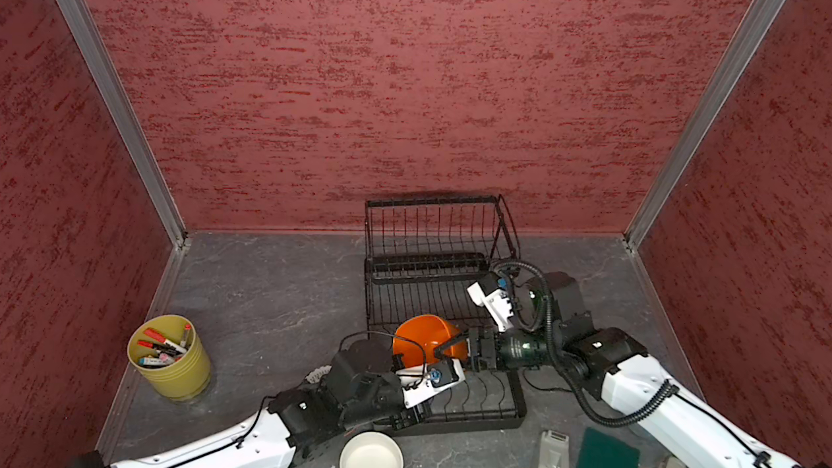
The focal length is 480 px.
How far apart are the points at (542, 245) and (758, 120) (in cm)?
49.5
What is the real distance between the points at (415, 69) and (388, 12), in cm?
11.3
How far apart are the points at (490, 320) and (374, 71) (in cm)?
54.1
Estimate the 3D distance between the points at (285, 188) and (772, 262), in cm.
99.6
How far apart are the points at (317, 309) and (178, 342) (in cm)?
29.8
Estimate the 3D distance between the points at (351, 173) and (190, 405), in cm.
60.8
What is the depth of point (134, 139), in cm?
102.6
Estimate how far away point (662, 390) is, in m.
0.48
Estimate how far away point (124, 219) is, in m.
1.04
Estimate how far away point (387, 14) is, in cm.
84.7
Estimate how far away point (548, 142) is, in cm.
105.9
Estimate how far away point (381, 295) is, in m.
1.08
